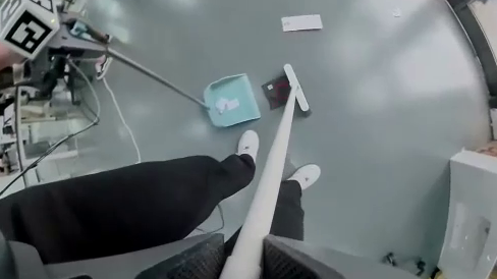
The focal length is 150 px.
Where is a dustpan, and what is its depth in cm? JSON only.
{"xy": [229, 99], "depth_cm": 81.8}
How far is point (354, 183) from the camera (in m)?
0.74
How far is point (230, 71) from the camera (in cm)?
79.5
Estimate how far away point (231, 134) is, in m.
0.87
